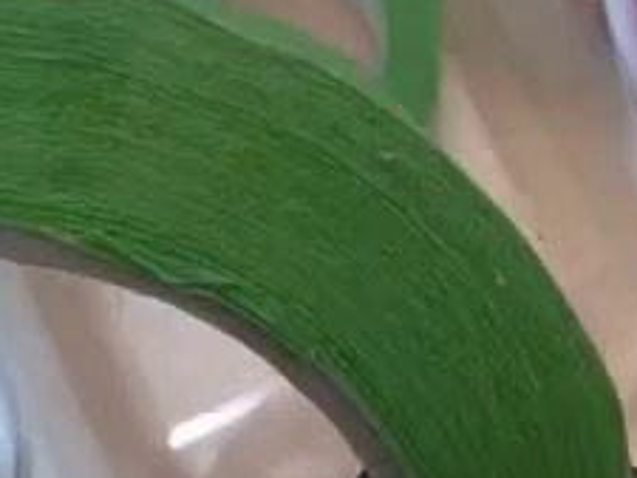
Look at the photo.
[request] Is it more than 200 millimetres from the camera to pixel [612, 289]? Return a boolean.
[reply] True
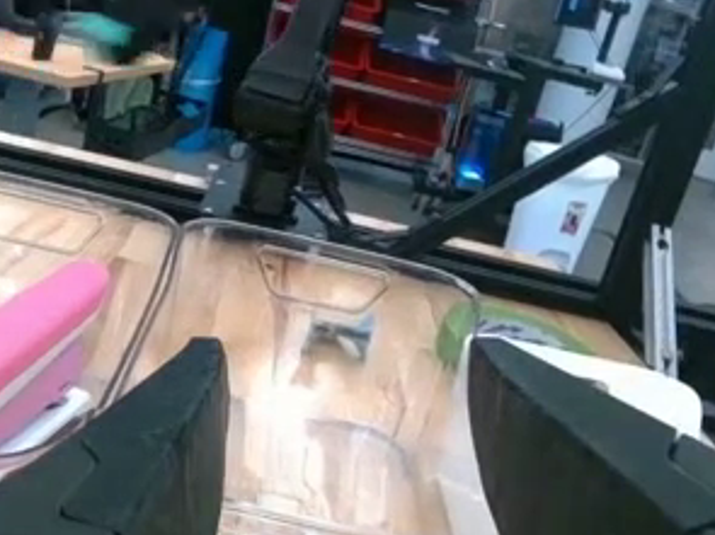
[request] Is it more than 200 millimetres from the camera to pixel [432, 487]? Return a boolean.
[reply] True
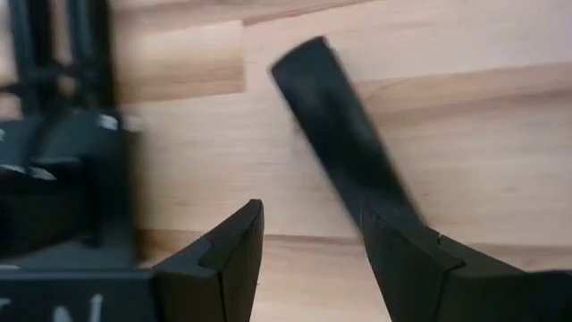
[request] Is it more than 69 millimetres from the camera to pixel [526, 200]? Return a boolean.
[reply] True
